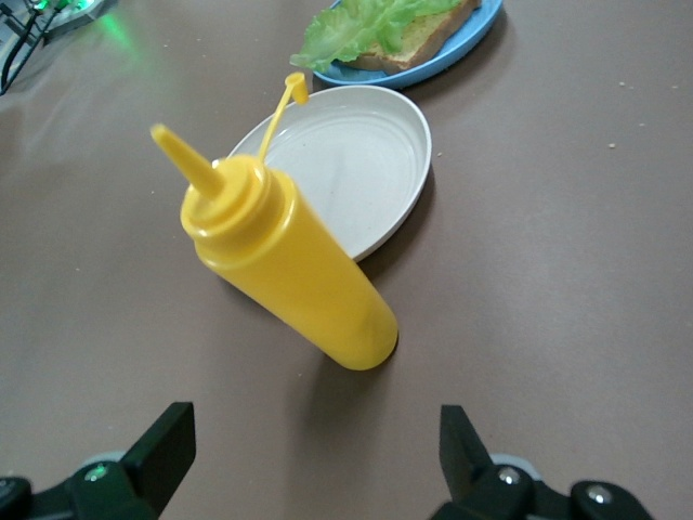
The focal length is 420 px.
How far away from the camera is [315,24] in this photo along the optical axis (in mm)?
404

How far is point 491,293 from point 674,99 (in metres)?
0.18

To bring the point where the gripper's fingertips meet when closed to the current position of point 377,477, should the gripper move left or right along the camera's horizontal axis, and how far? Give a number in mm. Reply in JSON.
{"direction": "right", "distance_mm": 26}

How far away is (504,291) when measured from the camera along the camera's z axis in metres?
0.25

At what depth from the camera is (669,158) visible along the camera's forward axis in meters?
0.25

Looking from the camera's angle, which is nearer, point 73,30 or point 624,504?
point 624,504

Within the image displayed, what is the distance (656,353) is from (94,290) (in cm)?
44.8

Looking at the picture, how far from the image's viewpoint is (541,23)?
35.6cm

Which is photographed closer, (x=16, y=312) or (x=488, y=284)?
(x=488, y=284)

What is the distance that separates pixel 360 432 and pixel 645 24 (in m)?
0.36

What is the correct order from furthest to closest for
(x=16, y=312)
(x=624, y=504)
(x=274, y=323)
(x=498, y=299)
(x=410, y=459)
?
(x=16, y=312) → (x=274, y=323) → (x=498, y=299) → (x=410, y=459) → (x=624, y=504)

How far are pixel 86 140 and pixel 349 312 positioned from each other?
575 millimetres

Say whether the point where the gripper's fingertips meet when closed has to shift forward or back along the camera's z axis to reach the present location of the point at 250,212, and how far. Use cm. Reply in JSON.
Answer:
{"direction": "back", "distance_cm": 2.1}

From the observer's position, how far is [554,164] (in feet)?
0.92

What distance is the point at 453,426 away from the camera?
0.429 ft

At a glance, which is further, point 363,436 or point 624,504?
point 363,436

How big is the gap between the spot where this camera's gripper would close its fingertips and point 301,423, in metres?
0.10

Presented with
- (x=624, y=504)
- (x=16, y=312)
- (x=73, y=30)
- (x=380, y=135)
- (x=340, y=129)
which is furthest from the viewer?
(x=73, y=30)

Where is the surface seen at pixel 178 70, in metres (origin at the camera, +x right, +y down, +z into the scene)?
(-0.243, -0.271, 0.590)

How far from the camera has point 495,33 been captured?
37.3cm

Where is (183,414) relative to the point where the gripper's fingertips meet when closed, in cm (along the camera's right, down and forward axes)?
(-4.5, -0.9, -2.4)

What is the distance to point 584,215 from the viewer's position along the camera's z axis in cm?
25.5

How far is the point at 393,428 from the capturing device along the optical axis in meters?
0.23

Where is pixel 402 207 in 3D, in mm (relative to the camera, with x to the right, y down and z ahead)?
(37, -38, 295)

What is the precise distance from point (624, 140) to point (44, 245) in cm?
58.2

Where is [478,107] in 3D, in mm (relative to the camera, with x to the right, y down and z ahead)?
(103, -124, 335)

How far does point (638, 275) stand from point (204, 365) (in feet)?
0.94
